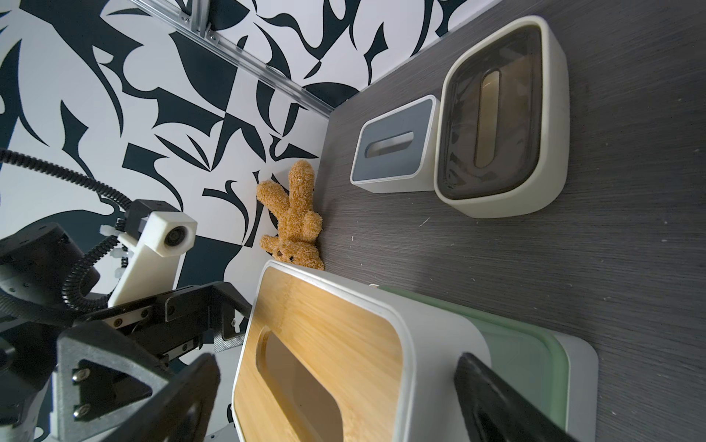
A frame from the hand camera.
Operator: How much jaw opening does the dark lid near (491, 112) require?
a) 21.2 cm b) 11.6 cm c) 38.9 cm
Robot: b)
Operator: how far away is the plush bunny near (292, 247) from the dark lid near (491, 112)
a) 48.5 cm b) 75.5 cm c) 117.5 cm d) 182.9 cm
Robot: a)
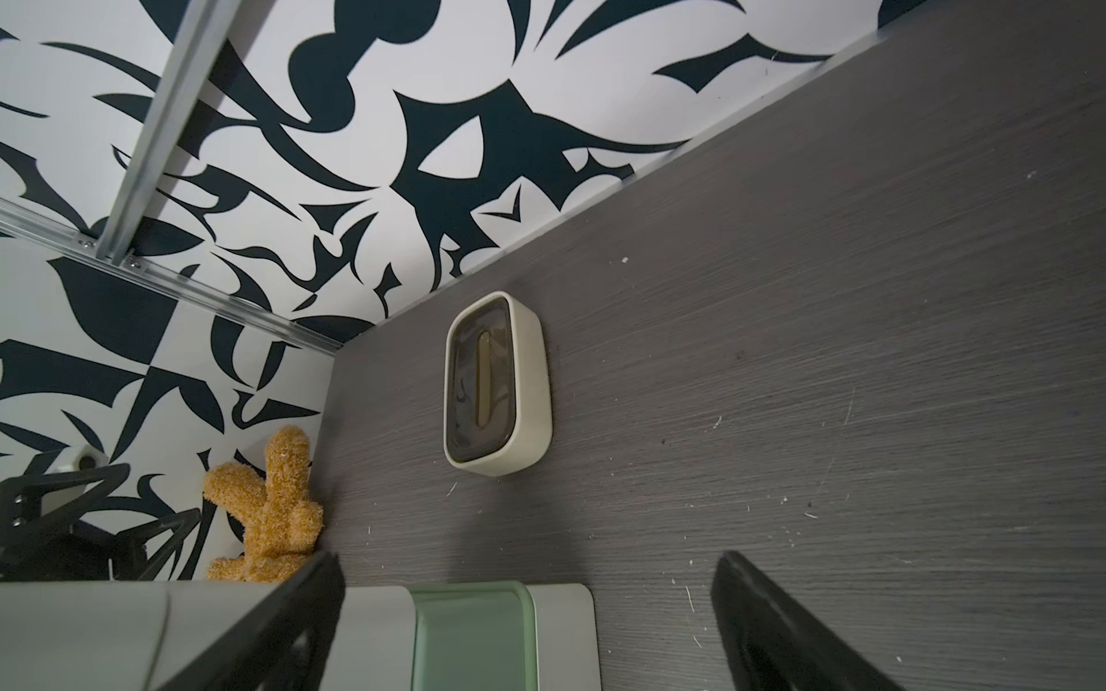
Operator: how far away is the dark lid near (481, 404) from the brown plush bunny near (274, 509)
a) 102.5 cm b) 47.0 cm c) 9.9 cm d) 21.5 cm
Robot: b)
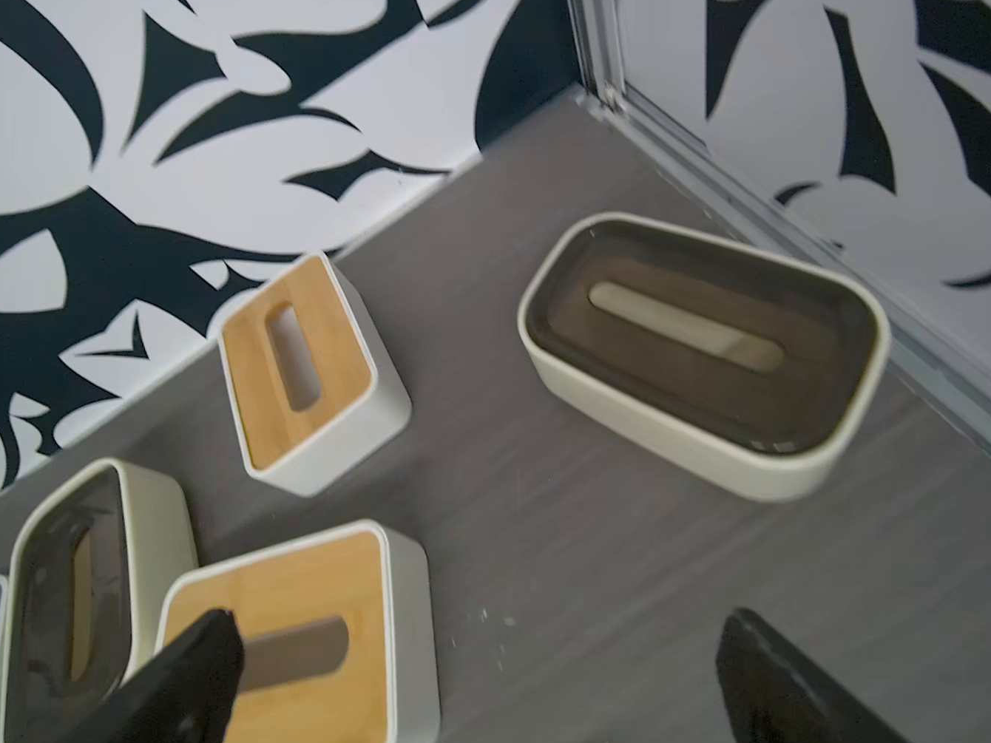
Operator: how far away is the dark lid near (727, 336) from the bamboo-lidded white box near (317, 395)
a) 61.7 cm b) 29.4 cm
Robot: b)
